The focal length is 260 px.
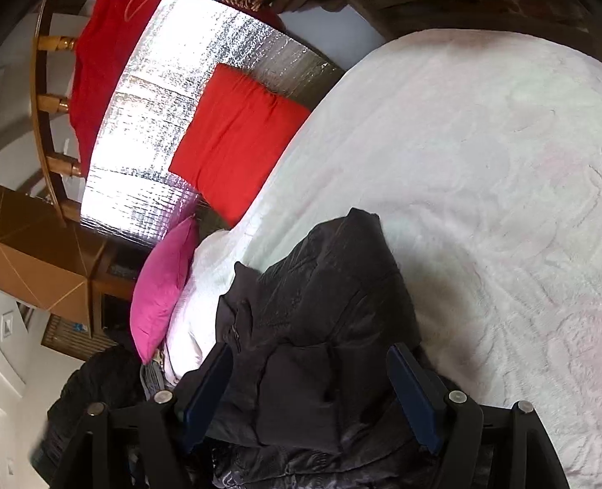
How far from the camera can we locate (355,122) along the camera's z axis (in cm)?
33.5

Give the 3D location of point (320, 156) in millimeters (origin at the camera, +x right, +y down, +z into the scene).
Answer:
(29, -136, 378)

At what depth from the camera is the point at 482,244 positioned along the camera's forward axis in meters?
0.139

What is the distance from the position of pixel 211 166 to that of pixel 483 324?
73.8 cm

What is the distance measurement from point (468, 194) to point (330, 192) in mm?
177

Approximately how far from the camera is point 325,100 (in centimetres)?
46.6

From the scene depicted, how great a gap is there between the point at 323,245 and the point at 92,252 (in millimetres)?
1087

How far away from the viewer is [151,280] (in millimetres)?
601

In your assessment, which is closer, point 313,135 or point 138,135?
point 313,135

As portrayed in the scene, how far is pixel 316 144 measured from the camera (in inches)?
16.08

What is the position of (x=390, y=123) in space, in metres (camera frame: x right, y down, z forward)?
(0.102, -0.146, 0.265)

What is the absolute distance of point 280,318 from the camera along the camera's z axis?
0.267 meters

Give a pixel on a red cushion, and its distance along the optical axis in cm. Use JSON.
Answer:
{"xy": [236, 136], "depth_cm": 63.1}

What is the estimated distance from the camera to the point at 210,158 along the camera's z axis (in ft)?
2.270

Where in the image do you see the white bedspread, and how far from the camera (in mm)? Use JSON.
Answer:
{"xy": [490, 170], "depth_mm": 147}

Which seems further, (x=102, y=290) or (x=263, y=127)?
(x=102, y=290)

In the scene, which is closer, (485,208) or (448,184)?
(485,208)

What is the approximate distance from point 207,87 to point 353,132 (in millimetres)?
579

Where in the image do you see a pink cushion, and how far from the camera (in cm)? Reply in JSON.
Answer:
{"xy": [161, 290], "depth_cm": 55.5}

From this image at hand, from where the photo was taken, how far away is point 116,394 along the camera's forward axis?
0.575 m
